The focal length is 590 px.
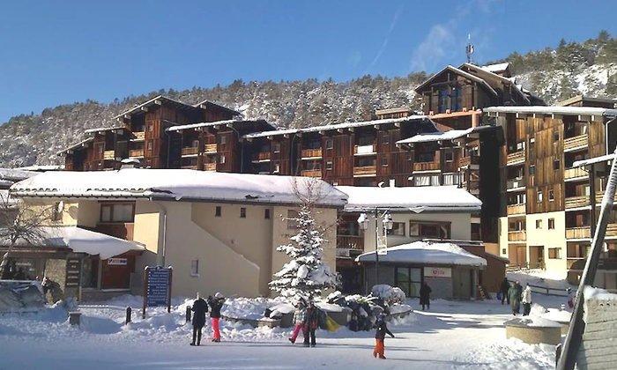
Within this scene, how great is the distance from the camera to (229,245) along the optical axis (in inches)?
1105

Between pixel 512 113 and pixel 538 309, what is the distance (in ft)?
104

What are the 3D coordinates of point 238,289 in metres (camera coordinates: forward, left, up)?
(27.50, 3.27, -4.87)

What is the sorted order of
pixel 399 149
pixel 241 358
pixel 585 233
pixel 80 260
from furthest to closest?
pixel 399 149
pixel 585 233
pixel 80 260
pixel 241 358

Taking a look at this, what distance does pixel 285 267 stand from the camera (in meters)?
23.5

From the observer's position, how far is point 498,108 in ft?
162

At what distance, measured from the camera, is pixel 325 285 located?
74.7 ft

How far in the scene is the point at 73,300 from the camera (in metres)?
19.2

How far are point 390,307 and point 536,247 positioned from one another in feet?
110

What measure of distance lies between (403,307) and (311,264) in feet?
13.6

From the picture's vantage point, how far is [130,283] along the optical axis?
2609 cm

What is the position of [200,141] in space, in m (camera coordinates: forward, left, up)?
(71.12, 13.02, 5.26)

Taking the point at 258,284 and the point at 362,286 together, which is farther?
the point at 362,286

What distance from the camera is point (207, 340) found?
16.5m

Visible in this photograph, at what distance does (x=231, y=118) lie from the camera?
251 feet

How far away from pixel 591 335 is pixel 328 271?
14.4 metres

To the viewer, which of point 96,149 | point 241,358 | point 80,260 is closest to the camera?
point 241,358

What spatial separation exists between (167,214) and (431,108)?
4884cm

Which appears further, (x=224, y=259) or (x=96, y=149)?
(x=96, y=149)

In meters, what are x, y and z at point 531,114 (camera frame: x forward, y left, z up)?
(48.78, -18.48, 5.87)

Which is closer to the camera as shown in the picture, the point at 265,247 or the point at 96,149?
the point at 265,247

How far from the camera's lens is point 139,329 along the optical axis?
57.0 ft

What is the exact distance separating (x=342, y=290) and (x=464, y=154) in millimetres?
24732
